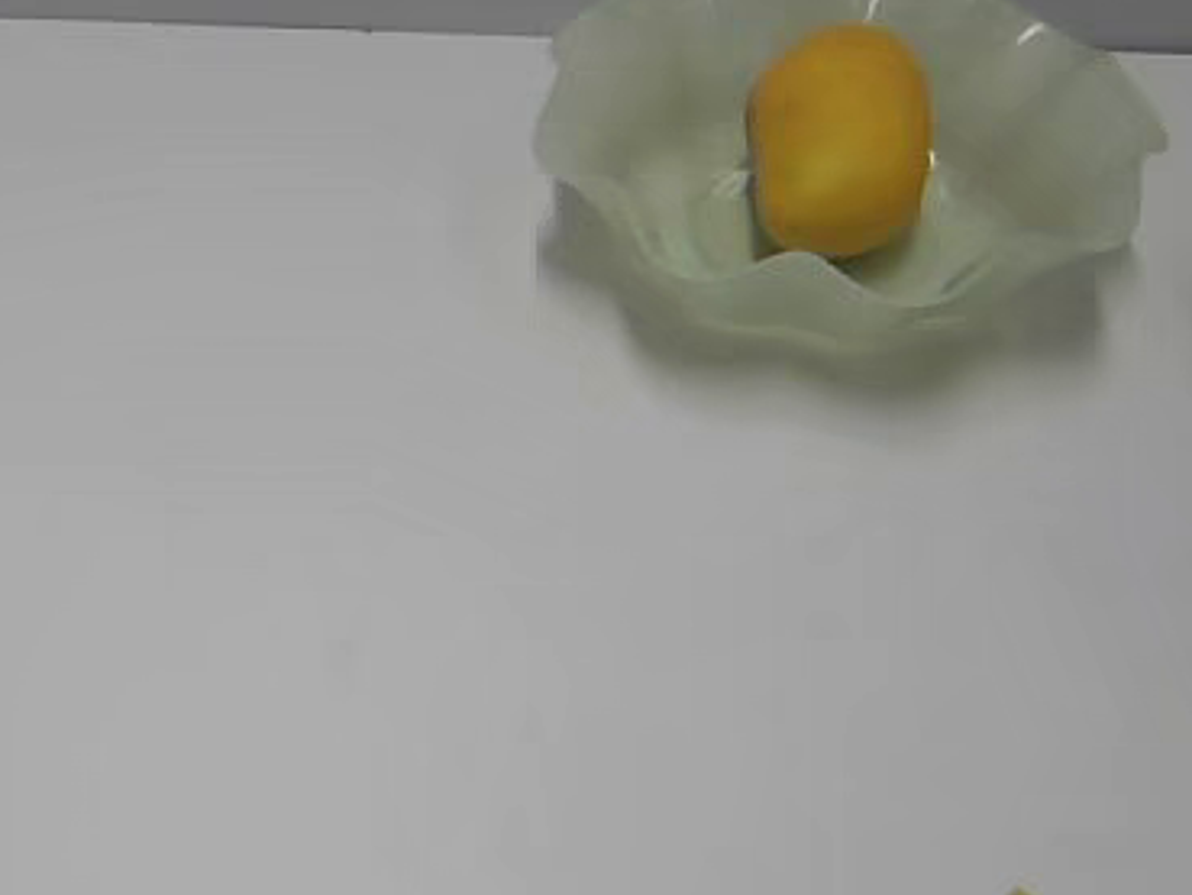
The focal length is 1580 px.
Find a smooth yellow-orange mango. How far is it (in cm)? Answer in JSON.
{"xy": [841, 111], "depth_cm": 55.3}
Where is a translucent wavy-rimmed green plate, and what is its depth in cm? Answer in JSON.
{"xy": [1041, 127], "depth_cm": 58.1}
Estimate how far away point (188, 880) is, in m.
0.41
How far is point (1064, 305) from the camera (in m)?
0.56
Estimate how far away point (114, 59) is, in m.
0.68
